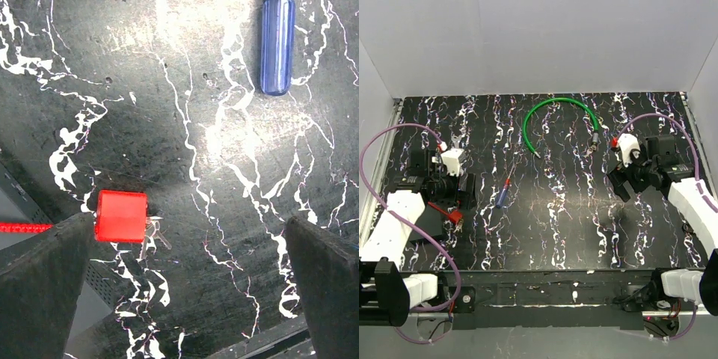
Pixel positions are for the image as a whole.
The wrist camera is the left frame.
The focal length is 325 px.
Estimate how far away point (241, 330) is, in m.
0.289
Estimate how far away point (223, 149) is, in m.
0.238
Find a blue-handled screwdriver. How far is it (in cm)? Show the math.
Pixel: (277, 46)
Endpoints: (261, 46), (292, 48)
Apparent size = √((292 − 261)² + (48 − 46)²) = 31 px
Physical size ≈ 2.0 cm
Depth = focal length × physical size / apparent size = 325 × 2.0 / 31 = 21.0 cm
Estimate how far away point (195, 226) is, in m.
0.251
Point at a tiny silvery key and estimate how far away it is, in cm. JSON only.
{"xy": [155, 233], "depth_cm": 24.5}
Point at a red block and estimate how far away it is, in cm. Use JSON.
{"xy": [121, 215], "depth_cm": 21.0}
